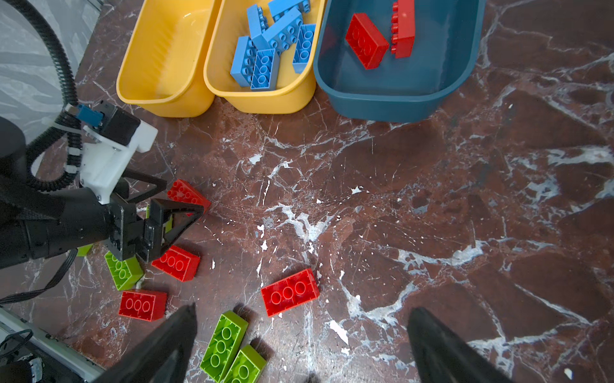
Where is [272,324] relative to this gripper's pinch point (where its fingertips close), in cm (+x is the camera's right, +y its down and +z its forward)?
(-3.2, 10.5, 17.9)

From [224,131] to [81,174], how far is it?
0.616ft

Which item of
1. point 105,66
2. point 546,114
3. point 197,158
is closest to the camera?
point 546,114

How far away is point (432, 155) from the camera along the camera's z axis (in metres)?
0.262

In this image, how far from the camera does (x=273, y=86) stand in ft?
1.087

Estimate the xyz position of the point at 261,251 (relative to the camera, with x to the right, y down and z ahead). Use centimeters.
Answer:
(-5.2, 7.6, 29.9)

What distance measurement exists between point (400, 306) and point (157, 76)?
538 millimetres

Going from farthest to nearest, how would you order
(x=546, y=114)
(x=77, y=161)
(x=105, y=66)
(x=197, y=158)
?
(x=105, y=66) → (x=197, y=158) → (x=546, y=114) → (x=77, y=161)

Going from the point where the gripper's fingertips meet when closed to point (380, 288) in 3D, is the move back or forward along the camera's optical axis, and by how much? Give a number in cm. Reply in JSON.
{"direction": "forward", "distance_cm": 15.4}

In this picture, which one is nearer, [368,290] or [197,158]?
[368,290]

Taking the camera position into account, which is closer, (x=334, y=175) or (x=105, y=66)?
(x=334, y=175)

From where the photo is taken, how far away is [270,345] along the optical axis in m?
0.269

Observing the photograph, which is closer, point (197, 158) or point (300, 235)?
point (300, 235)

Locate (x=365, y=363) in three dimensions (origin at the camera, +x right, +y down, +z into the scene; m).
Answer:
(0.073, 0.175, 0.237)

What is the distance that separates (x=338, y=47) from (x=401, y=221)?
24.5 centimetres

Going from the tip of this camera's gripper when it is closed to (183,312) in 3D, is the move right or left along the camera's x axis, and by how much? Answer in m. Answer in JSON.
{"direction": "left", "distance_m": 0.046}

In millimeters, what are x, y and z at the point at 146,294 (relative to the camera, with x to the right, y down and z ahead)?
(-218, 136, 312)

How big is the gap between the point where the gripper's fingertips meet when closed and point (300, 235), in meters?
0.194

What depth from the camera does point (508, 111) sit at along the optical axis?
9.81 inches

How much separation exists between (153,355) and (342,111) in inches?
11.06

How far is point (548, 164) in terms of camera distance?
0.749 ft

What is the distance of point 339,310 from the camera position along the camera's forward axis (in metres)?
0.255

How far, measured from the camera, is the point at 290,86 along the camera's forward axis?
262 millimetres

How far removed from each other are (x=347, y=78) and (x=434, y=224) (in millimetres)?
218

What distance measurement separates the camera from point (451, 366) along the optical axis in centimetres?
6.8

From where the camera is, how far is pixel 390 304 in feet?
0.794

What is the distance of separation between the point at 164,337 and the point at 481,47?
1.322 feet
